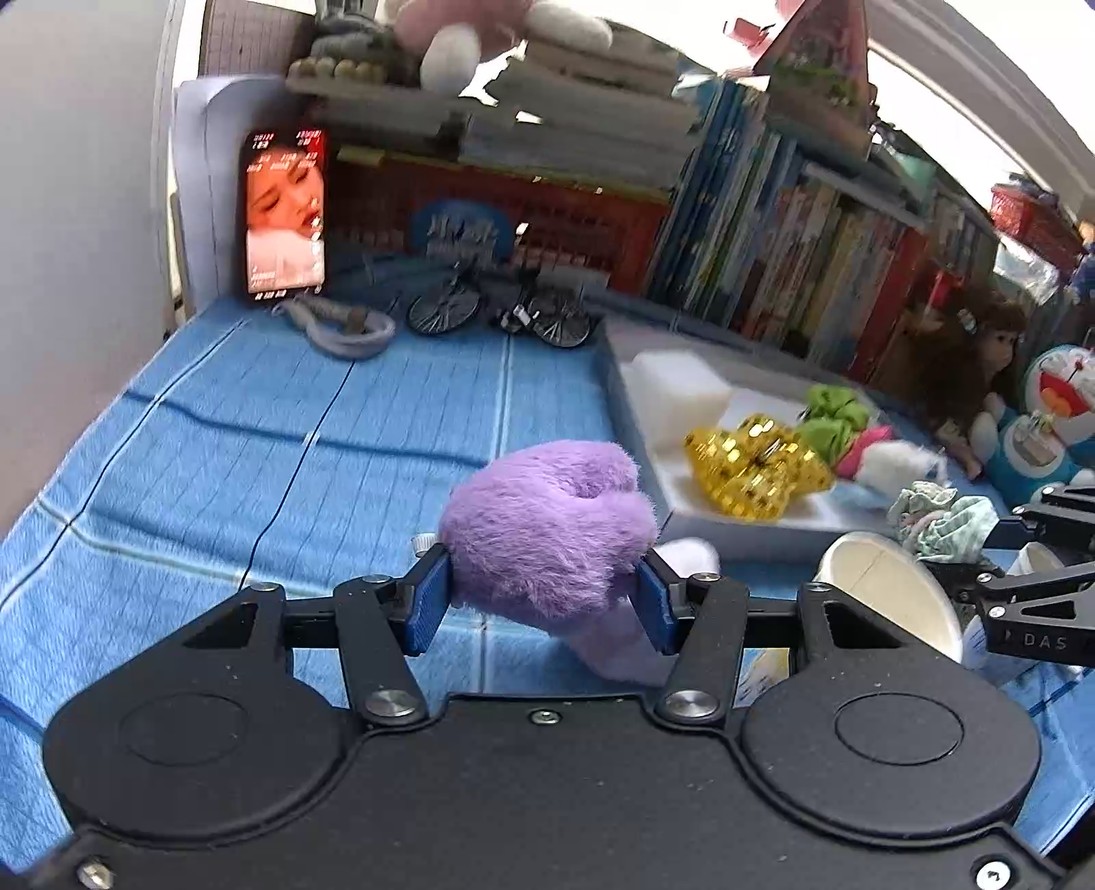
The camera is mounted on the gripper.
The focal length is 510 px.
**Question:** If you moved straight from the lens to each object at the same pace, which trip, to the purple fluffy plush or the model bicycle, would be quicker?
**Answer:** The purple fluffy plush

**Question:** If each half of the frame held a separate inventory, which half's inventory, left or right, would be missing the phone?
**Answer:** Right

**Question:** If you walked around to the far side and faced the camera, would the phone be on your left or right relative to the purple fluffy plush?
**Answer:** Right

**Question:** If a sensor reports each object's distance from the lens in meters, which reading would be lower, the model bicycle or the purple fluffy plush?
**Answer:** The purple fluffy plush

